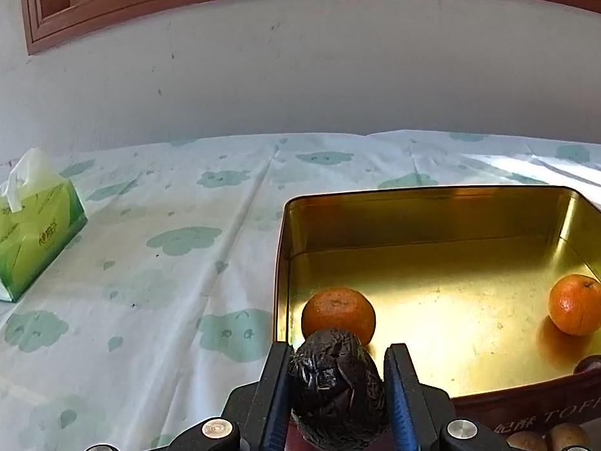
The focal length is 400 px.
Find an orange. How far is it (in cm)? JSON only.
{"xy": [347, 309], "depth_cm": 20.9}
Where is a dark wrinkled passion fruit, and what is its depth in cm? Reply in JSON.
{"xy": [340, 414], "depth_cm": 10.0}
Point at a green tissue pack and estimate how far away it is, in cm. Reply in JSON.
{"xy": [36, 213], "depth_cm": 29.0}
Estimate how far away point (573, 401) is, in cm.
14.9
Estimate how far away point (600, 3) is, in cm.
46.7
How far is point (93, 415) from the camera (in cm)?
18.2
